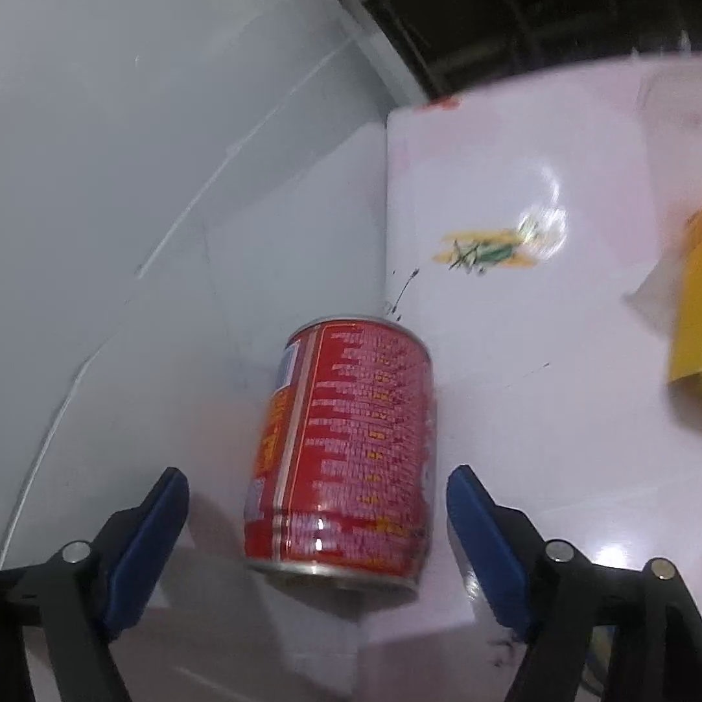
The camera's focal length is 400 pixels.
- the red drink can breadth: 2.3 inches
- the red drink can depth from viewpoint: 4.3 inches
